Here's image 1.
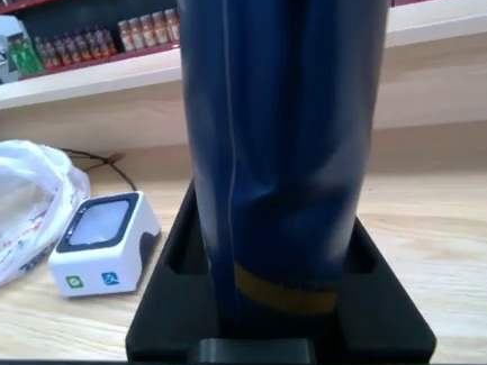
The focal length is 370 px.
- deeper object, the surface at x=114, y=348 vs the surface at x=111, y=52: the surface at x=111, y=52
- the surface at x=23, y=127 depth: 0.817 metres
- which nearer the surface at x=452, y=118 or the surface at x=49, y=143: the surface at x=452, y=118
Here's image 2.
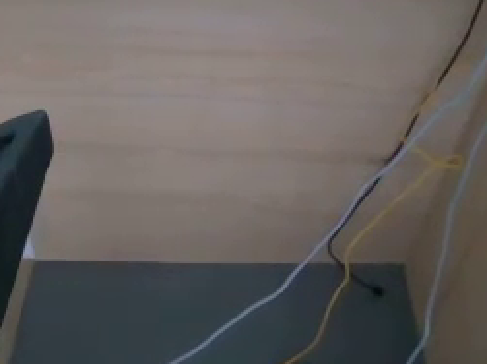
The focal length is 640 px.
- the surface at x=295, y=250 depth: 1.222 metres
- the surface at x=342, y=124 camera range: 0.987 metres
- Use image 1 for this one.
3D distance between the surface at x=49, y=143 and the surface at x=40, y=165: 0.242 metres
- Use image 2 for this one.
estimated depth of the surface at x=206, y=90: 0.922 metres
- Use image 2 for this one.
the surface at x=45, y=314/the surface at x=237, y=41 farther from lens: the surface at x=45, y=314
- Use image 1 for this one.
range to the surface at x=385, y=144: 0.548 metres
